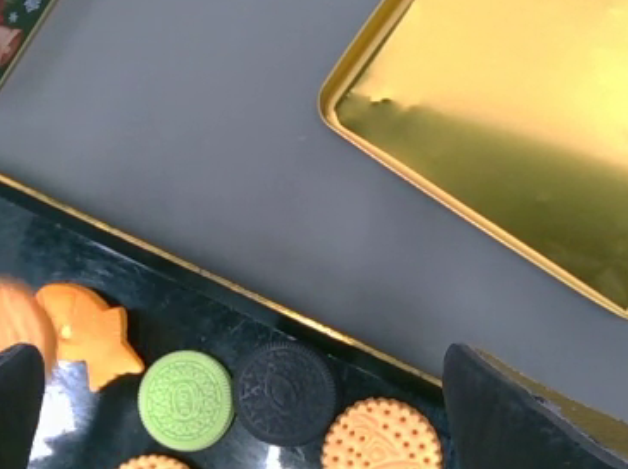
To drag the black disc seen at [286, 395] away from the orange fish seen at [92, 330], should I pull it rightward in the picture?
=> yes
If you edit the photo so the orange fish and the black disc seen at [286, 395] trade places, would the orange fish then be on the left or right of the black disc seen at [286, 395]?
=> right
